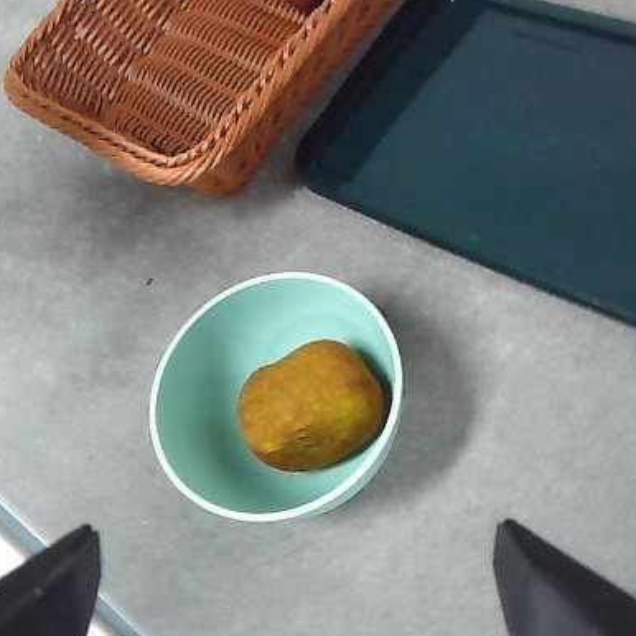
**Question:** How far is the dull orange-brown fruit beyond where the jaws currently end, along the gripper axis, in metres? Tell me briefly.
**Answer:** I'd say 0.202 metres.

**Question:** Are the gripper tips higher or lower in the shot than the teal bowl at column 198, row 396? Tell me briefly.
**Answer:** In the shot, the gripper tips appear lower than the teal bowl at column 198, row 396.

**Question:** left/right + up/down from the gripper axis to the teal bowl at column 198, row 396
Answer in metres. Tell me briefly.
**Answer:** The gripper should go 0.049 metres left and 0.075 metres down.

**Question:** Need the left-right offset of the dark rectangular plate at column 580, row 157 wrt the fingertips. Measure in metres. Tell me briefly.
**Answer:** For the dark rectangular plate: 0.147 metres right.

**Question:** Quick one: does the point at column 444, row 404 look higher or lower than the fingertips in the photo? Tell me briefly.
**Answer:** In the photo, the point at column 444, row 404 appears higher than the fingertips.

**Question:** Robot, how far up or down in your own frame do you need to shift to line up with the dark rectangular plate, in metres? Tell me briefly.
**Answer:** 0.034 metres up.

